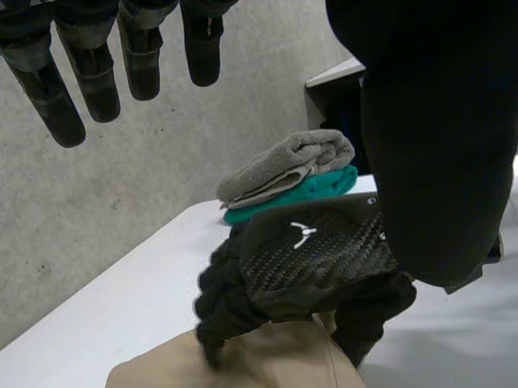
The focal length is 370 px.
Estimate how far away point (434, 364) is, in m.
0.295
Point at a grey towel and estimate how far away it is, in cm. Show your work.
Pixel: (319, 150)
Endpoints: (217, 194), (346, 138)
Size in pixels = √((346 − 217)² + (194 − 138)²) = 141 px
Actual size ≈ 24.8 cm
Depth = focal length × actual size ÷ size in pixels = 370 × 24.8 ÷ 141 = 65.1 cm
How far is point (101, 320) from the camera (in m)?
0.565
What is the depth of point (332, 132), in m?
0.626
